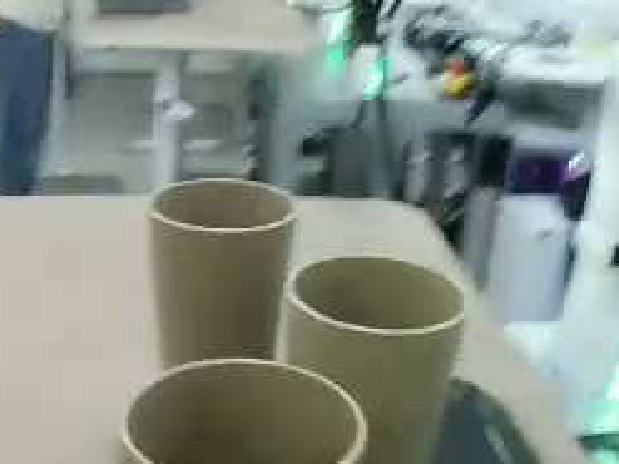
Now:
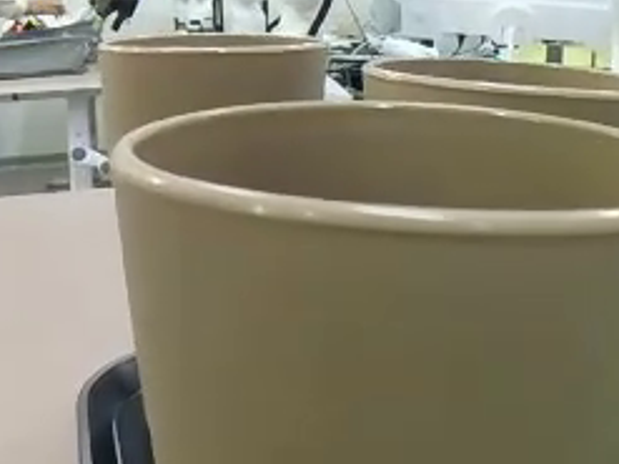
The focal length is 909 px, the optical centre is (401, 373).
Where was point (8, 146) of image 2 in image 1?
[105, 64]
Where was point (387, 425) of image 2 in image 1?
out of view
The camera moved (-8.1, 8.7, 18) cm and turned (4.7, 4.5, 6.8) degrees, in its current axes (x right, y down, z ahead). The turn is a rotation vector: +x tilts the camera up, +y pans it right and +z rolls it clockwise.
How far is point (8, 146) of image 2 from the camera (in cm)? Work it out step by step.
In image 1: (105, 64)
Lens distortion: too large to triangulate
Depth ≈ 378.4 cm
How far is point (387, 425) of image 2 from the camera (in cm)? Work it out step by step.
In image 1: out of view, so can't triangulate
Depth ≈ 10.0 cm
